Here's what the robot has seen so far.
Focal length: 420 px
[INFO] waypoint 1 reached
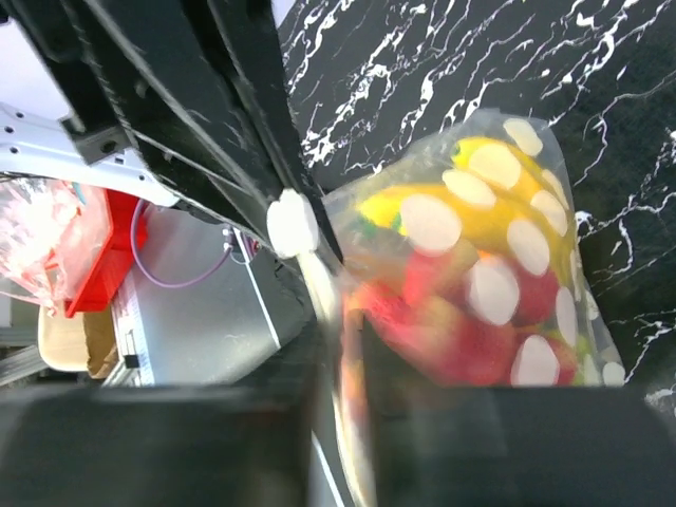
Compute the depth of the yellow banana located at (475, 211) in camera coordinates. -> About 20.6 centimetres
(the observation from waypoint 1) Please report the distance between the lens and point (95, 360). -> About 122.1 centimetres
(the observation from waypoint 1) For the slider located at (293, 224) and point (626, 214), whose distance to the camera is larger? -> Point (626, 214)
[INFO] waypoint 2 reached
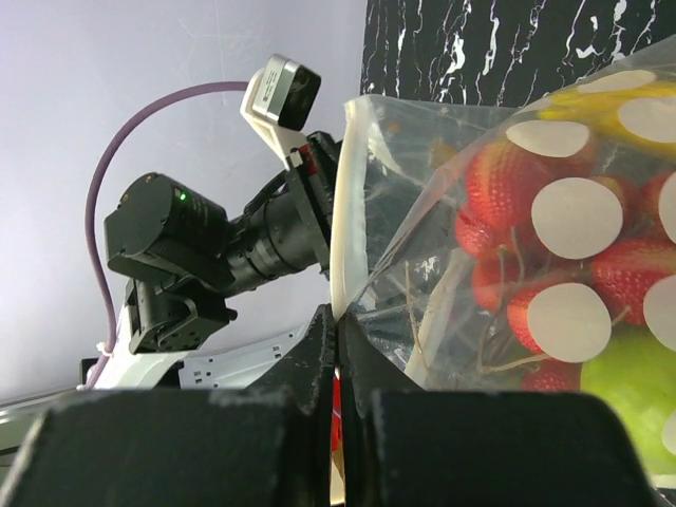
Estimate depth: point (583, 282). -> About 15.0 centimetres
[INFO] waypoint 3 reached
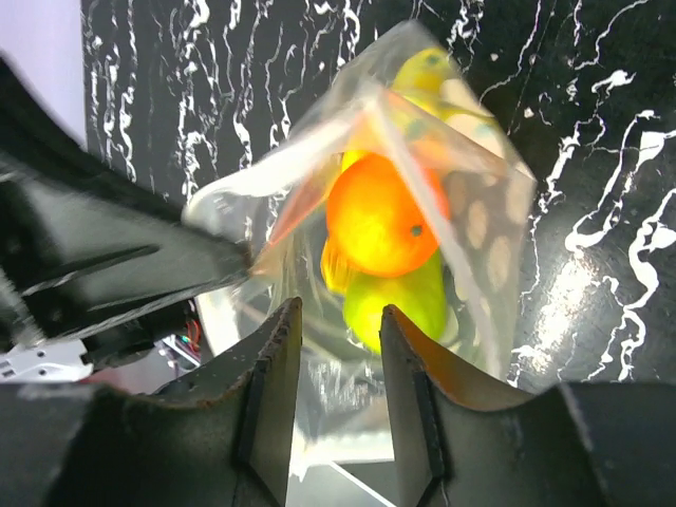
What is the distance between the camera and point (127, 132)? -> About 56.3 centimetres
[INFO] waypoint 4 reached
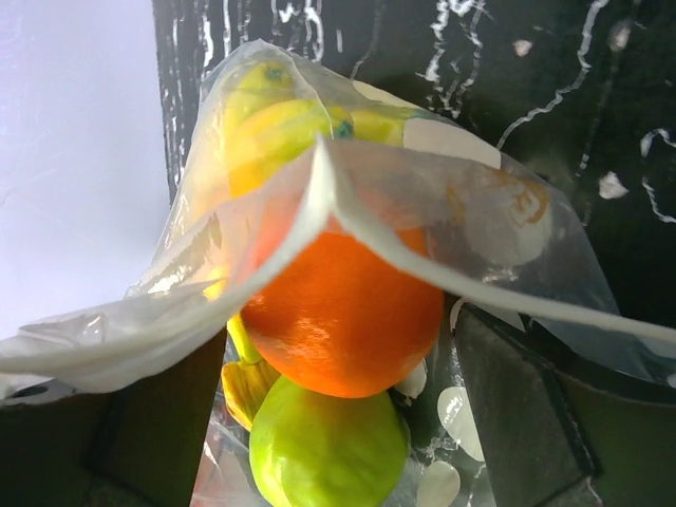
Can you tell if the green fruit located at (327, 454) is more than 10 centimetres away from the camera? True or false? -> True
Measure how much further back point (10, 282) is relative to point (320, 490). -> About 44.9 centimetres
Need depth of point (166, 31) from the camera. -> About 48.2 centimetres
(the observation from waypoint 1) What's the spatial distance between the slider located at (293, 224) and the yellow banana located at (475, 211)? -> About 11.6 centimetres
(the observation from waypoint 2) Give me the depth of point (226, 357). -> About 56.8 centimetres
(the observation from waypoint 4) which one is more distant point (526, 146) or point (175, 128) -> Point (175, 128)
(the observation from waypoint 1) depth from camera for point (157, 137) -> About 13.7 centimetres
